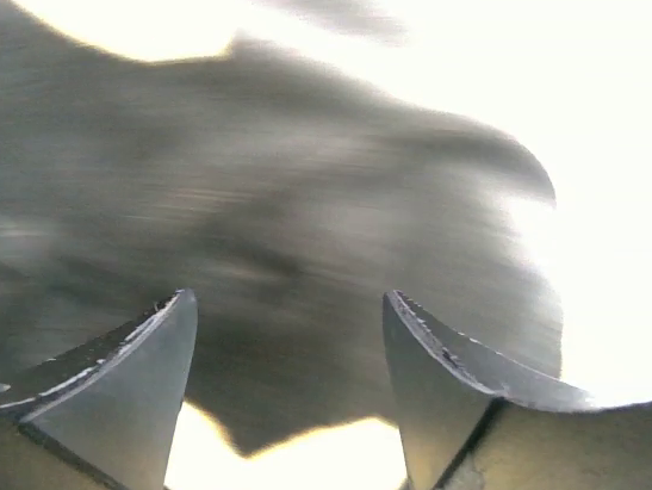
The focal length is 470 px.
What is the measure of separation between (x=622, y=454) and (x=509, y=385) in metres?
0.03

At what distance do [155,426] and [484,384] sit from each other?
0.07 m

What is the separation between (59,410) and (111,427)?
0.068 feet

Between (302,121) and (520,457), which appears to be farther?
(302,121)

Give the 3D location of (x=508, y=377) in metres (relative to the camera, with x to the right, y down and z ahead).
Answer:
(0.031, 0.023, 0.081)

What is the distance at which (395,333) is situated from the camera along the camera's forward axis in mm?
129

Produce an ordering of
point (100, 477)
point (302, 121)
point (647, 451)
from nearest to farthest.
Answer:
point (647, 451)
point (100, 477)
point (302, 121)

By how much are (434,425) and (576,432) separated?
50 mm

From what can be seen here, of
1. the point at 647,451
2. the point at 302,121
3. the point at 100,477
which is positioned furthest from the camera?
the point at 302,121

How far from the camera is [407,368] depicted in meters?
0.12

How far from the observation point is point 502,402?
2.46 inches

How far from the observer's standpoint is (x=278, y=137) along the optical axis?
0.18 m

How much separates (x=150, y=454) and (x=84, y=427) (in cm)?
3.6

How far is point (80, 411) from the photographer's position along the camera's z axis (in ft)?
0.24

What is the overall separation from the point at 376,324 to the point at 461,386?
0.12 meters

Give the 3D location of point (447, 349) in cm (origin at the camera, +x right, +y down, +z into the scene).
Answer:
(2.4, 2.1, 9.5)

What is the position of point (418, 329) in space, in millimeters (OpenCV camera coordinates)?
(21, 19, 109)

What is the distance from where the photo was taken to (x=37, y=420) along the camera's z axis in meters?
0.06

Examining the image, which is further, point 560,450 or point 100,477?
point 100,477

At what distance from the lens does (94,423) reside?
0.08 metres

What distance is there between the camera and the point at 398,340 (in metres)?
0.13

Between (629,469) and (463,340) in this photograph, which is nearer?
(629,469)

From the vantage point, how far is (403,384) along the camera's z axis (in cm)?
12.0
